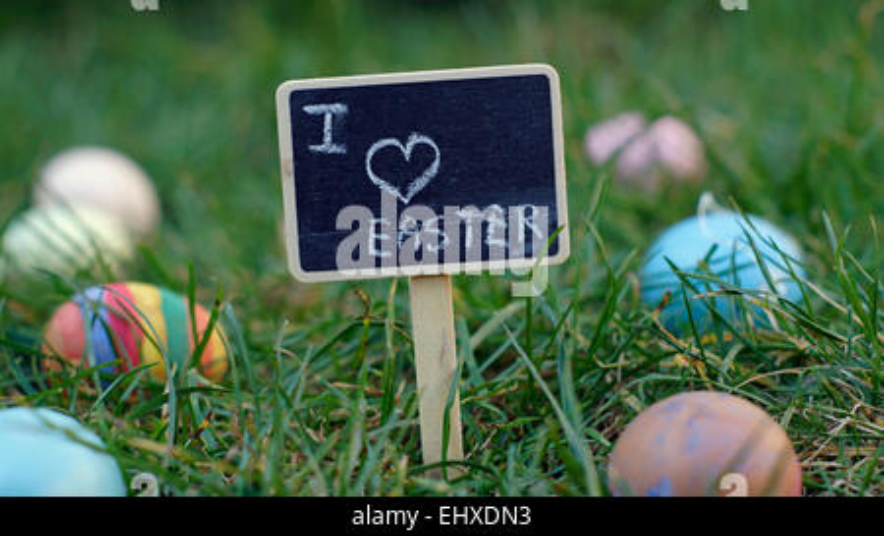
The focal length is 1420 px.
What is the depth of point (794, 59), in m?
0.774
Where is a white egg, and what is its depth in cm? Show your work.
Position in the image: (101, 187)
Edges: (44, 167), (158, 207)
Size in the image = sqrt((158 - 44)^2 + (207 - 167)^2) = 121 px
True size ≈ 5.6 cm
Depth = focal length * true size / size in the image = 1420 * 5.6 / 121 = 65.7 cm
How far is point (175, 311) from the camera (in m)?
0.485
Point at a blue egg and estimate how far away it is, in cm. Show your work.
Position in the image: (721, 264)
Edges: (641, 283), (800, 252)
Size in the image = sqrt((800 - 641)^2 + (283 - 252)^2) = 162 px
True size ≈ 5.6 cm
Depth = focal length * true size / size in the image = 1420 * 5.6 / 162 = 49.1 cm
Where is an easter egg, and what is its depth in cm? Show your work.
Position in the image: (704, 450)
Edges: (613, 448), (794, 452)
Size in the image = sqrt((794 - 613)^2 + (452 - 448)^2) = 181 px
True size ≈ 4.8 cm
Depth = focal length * true size / size in the image = 1420 * 4.8 / 181 = 37.7 cm
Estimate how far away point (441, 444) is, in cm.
41.3
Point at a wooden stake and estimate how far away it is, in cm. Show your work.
Position in the image: (435, 366)
Edges: (429, 275), (446, 476)
Size in the image = sqrt((446 - 429)^2 + (476 - 275)^2) = 202 px
True size ≈ 5.8 cm
Depth = focal length * true size / size in the image = 1420 * 5.8 / 202 = 40.8 cm
